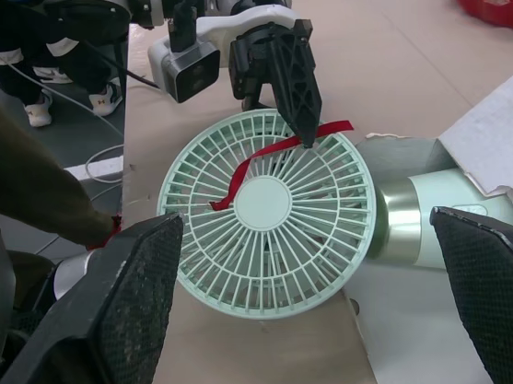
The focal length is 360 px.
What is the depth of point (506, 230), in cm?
7.4
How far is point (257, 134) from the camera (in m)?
0.255
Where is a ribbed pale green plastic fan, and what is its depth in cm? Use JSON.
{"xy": [269, 257], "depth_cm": 22.0}
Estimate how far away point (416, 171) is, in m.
0.300
